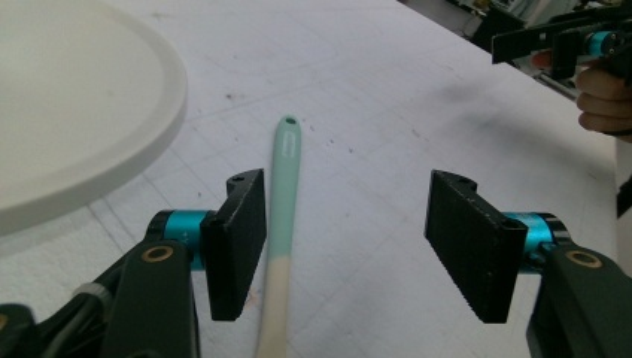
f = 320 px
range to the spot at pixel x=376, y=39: 40cm
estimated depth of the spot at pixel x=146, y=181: 15cm
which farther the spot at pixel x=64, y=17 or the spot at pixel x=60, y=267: the spot at pixel x=64, y=17
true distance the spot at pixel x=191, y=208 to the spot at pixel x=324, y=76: 18cm
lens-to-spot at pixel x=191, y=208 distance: 15cm
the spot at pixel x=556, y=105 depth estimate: 46cm
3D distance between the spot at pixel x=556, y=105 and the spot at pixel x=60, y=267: 57cm
